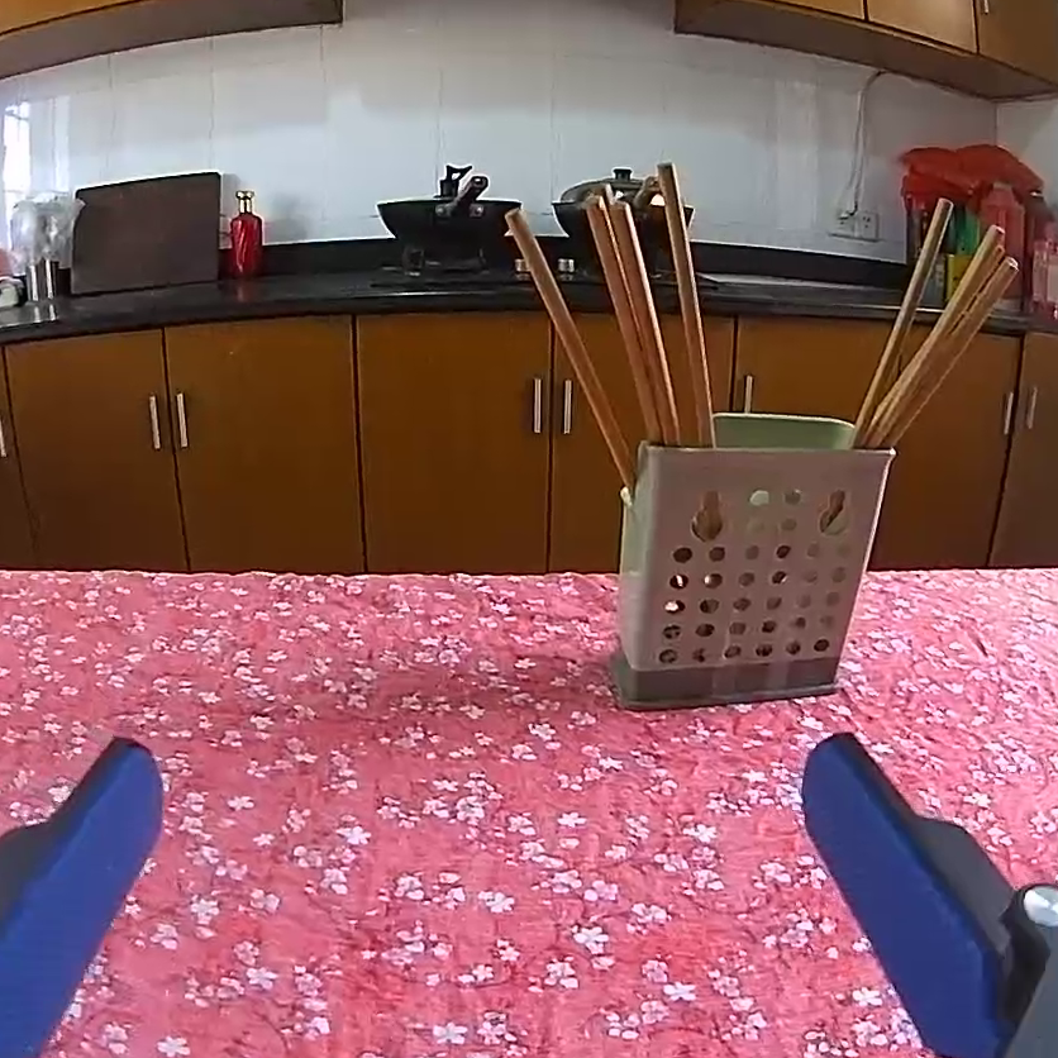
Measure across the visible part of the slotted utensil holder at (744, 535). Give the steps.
Actual size ≈ 15.5 cm
Edges: (740, 702), (764, 415)
Size in pixels = √((764 − 740)² + (702 − 415)²) = 288 px
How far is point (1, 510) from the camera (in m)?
1.48
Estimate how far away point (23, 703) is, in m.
0.37
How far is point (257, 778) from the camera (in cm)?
33.5
